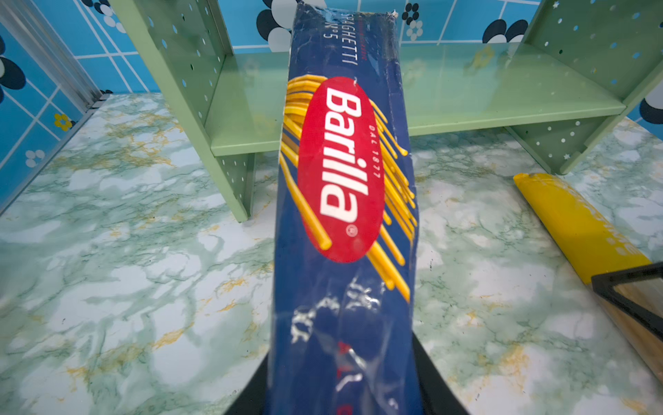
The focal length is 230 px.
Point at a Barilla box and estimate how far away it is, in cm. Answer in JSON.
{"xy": [316, 336], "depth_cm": 5.7}
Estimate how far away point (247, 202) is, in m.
0.31
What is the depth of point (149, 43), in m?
0.15
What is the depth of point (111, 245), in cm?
28.8
